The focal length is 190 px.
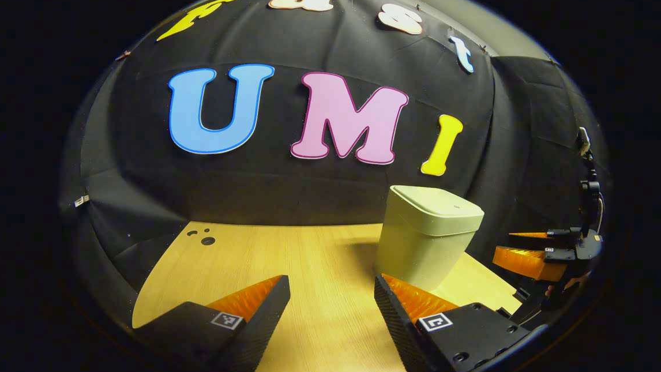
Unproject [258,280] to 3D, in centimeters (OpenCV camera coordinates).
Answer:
(-18.9, 27.3, 39.4)

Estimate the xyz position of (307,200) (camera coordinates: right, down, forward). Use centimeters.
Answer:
(-8.0, 5.8, 62.8)

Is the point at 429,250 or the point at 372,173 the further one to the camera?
the point at 372,173

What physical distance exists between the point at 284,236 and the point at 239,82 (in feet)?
1.92

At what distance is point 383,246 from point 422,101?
59.0 cm

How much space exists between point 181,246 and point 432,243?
72.1cm

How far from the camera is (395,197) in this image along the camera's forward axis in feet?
1.38

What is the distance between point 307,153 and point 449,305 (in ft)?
1.73

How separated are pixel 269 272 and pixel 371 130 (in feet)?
1.87

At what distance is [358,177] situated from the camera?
0.63 m

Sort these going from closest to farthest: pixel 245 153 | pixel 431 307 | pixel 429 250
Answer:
1. pixel 431 307
2. pixel 429 250
3. pixel 245 153

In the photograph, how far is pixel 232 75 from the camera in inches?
14.93

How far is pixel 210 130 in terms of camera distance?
0.43 metres

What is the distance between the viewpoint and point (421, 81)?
1.719 ft

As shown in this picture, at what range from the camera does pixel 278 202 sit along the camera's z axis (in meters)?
0.61

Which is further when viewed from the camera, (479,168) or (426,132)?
(479,168)

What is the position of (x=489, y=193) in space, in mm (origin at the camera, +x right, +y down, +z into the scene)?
(842, 27, 707)

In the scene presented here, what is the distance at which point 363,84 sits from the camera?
19.44 inches

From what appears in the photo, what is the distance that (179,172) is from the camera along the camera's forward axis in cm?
44.8

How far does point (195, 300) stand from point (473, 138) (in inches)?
49.54

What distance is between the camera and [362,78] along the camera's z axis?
484mm

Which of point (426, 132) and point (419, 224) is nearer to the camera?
point (419, 224)

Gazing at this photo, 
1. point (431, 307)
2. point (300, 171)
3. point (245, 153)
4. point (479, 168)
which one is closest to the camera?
point (431, 307)
